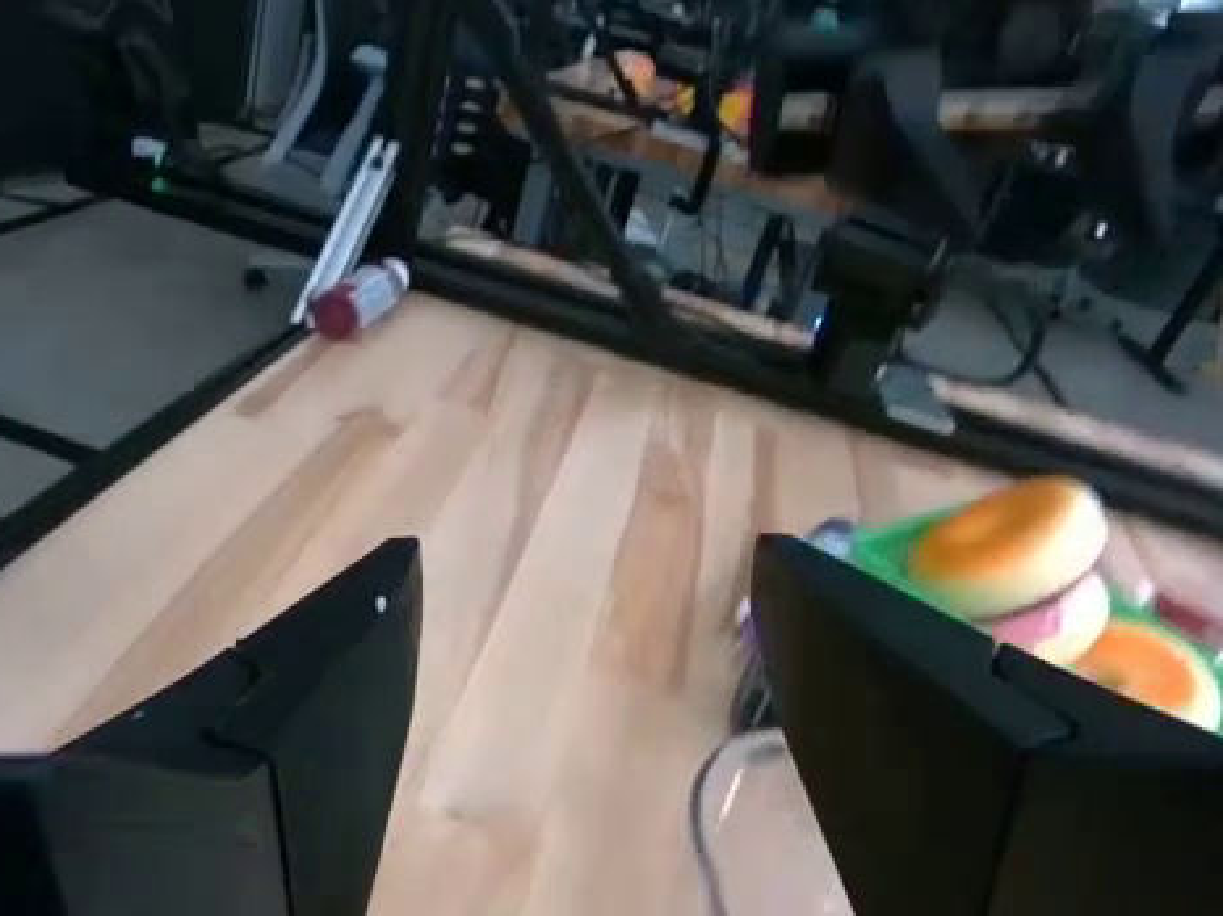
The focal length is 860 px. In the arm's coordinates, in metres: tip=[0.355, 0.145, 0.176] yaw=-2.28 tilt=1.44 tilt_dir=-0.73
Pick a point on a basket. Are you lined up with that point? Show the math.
Basket: at (891, 549)
Where the gripper would land if lowered straight down: below the picture
Offset right in the picture ≈ 0.186 m
Offset up in the picture ≈ 0.240 m
Picture right, in the arm's axes = (cos(yaw), sin(yaw)) = (cos(-2.28), sin(-2.28)) = (-0.651, -0.759)
Picture up, in the arm's axes = (-sin(yaw), cos(yaw)) = (0.759, -0.651)
Move = offset right · picture right + offset up · picture up = 0.186 · (-0.651, -0.759) + 0.240 · (0.759, -0.651) = (0.061, -0.297) m
New position = tip + move = (0.355, 0.145) + (0.061, -0.297) = (0.416, -0.152) m
Distance to move = √(0.061² + (-0.297)²) = 0.303 m
Lined up (within 0.02 m)? 0.303 ≥ 0.02, so no
